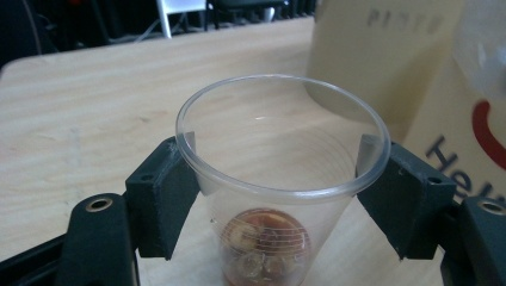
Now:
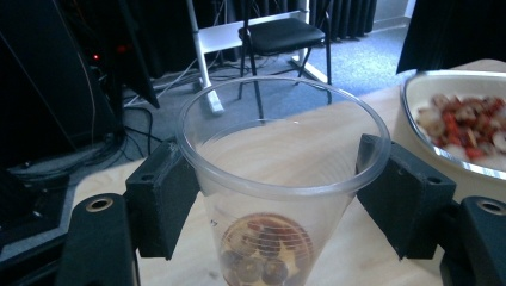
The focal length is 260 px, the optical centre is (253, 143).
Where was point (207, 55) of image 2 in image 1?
[170, 16]
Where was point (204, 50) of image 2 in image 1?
[167, 10]
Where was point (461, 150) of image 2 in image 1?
out of view
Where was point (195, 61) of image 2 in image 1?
[157, 22]
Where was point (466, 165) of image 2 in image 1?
out of view
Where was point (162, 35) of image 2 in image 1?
out of view
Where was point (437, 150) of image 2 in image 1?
out of view
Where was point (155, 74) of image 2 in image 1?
[114, 34]
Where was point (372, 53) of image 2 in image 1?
hidden
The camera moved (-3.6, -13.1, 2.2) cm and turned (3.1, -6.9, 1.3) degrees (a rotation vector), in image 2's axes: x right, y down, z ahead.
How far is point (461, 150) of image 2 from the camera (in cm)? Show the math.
Same point in image 1: out of view, so can't triangulate
Depth ≈ 17.8 cm
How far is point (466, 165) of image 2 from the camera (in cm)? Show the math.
Same point in image 1: out of view, so can't triangulate
Depth ≈ 15.3 cm
